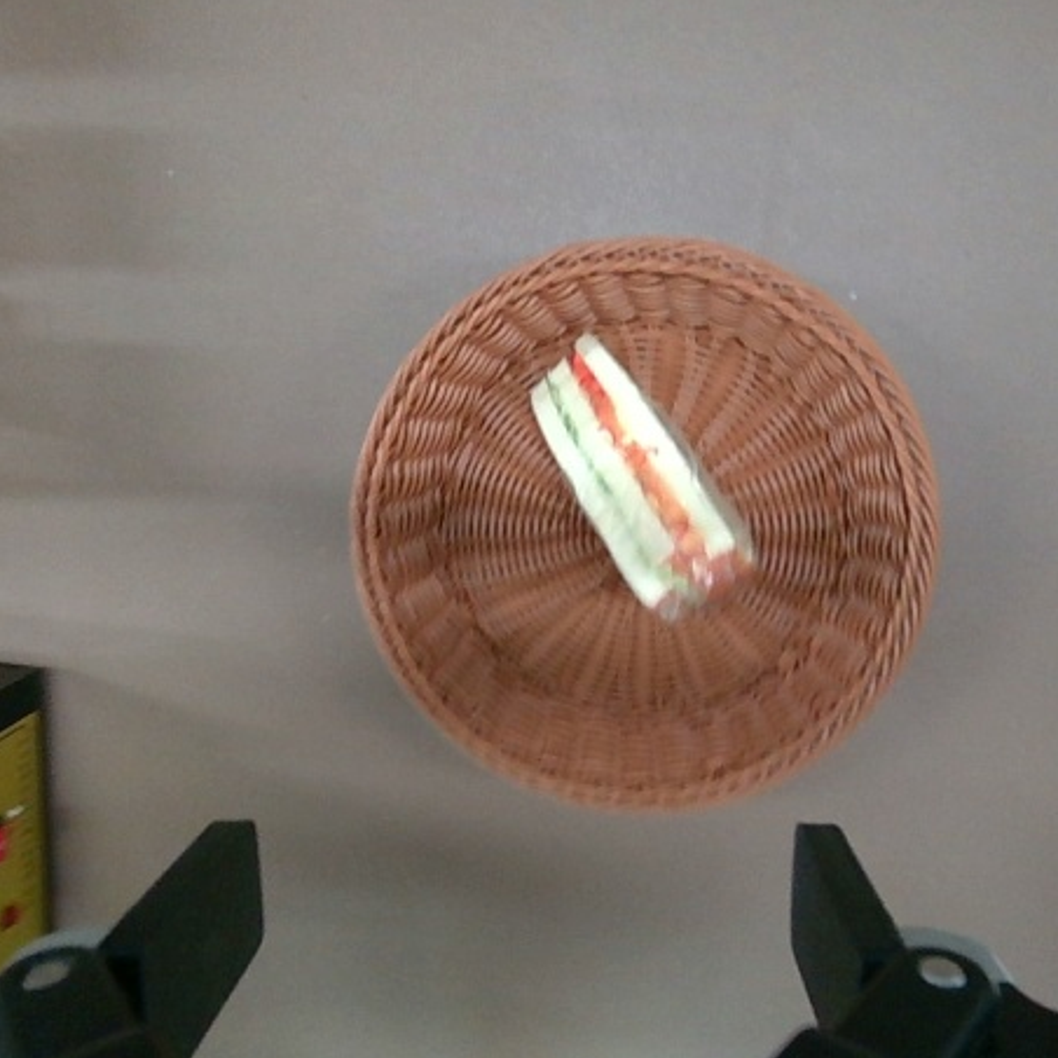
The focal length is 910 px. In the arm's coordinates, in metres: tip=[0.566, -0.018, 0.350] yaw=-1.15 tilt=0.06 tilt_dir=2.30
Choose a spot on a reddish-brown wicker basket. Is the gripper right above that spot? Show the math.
Reddish-brown wicker basket: pixel (504, 614)
Going straight down, the gripper lands at: (609, 524)
Gap right in the image ≈ -0.059 m
Gap up in the image ≈ -0.049 m
Image right, in the arm's axes = (cos(yaw), sin(yaw)) = (cos(-1.15), sin(-1.15)) = (0.408, -0.913)
Image up, in the arm's axes = (-sin(yaw), cos(yaw)) = (0.913, 0.408)
Move = gap right · image right + gap up · image up = -0.059 · (0.408, -0.913) + (-0.049) · (0.913, 0.408) = (-0.069, 0.034) m
New position = tip + move = (0.566, -0.018) + (-0.069, 0.034) = (0.497, 0.016) m
Length of the move = √((-0.069)² + 0.034²) = 0.077 m
Lined up (within 0.02 m)? 0.077 ≥ 0.02, so no
